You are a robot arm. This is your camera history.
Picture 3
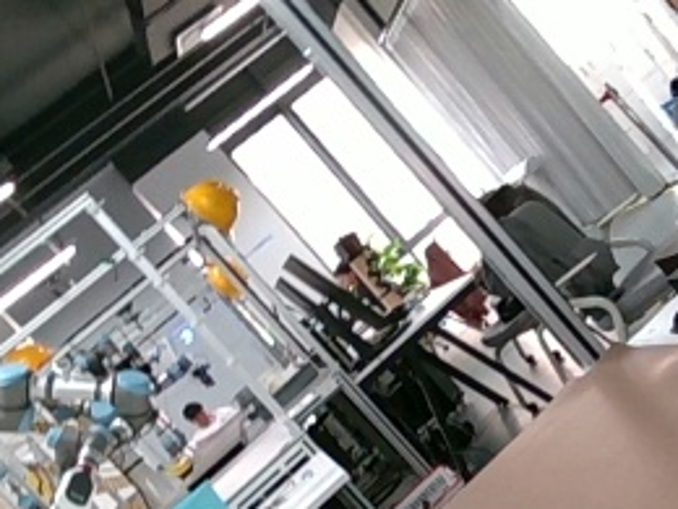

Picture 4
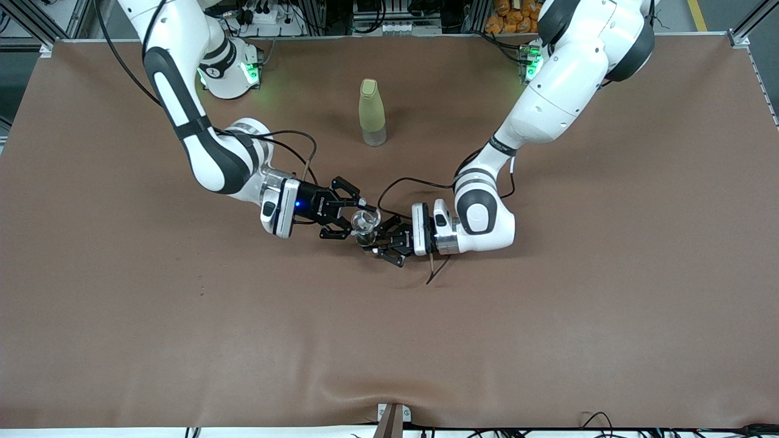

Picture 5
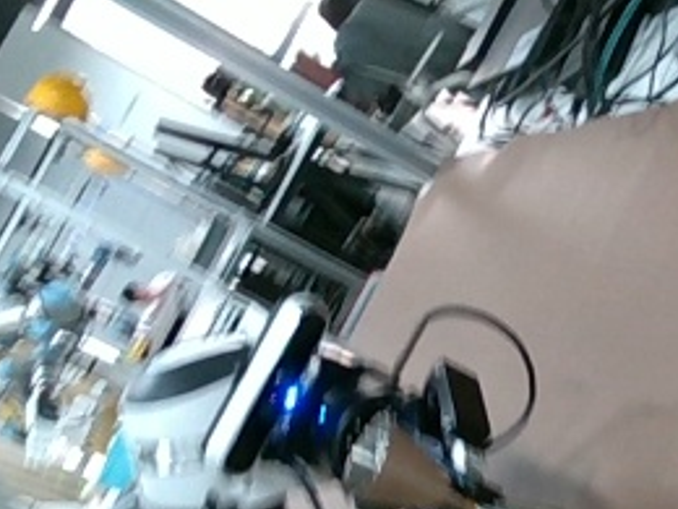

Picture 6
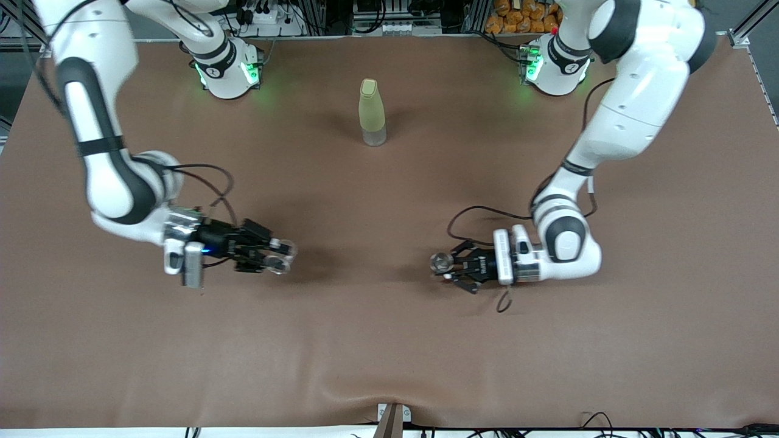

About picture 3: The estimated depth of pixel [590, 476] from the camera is 39.8 inches.
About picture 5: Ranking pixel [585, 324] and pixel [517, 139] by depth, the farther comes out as pixel [517, 139].
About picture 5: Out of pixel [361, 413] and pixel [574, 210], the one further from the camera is pixel [574, 210].
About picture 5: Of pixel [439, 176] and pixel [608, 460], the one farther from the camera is pixel [439, 176].
